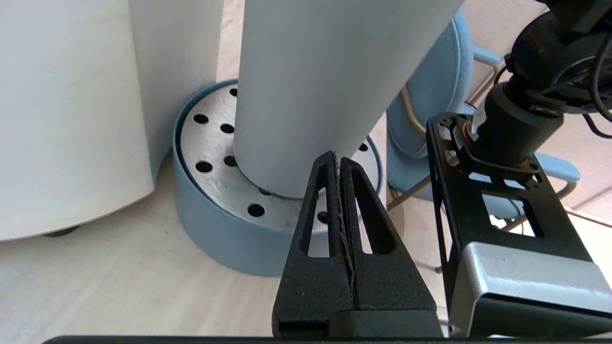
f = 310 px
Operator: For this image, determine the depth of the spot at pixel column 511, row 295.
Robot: 268 mm
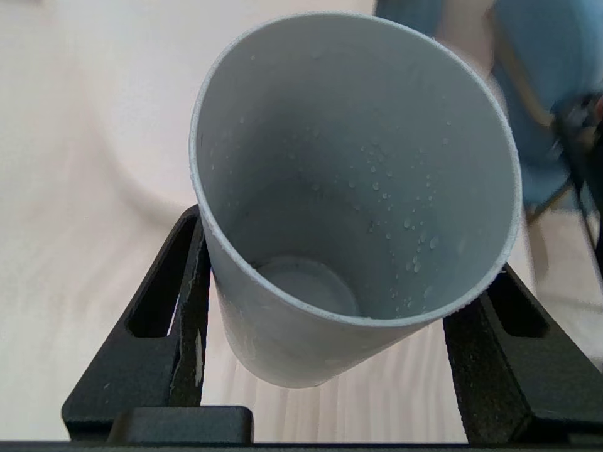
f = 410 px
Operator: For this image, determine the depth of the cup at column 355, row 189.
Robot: 145 mm
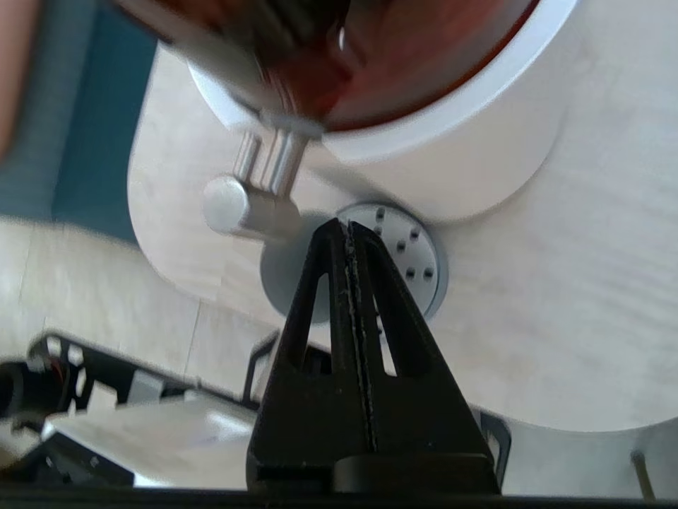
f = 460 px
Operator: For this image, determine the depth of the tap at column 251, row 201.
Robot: 190 mm
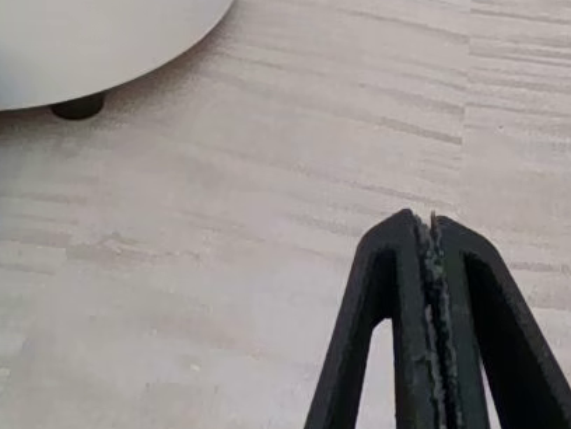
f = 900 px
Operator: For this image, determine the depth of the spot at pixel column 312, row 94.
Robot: 372 mm
